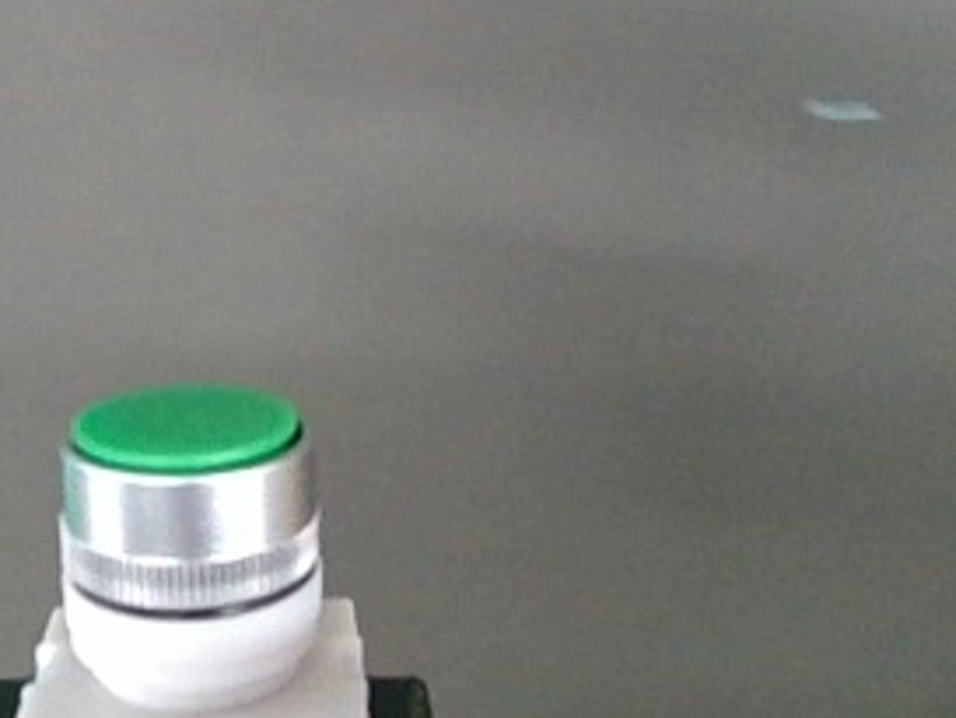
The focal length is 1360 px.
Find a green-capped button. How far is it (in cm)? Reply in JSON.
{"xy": [176, 429], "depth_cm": 15.1}
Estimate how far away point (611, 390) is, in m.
0.336
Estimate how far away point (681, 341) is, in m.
0.330
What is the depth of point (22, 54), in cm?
30.5
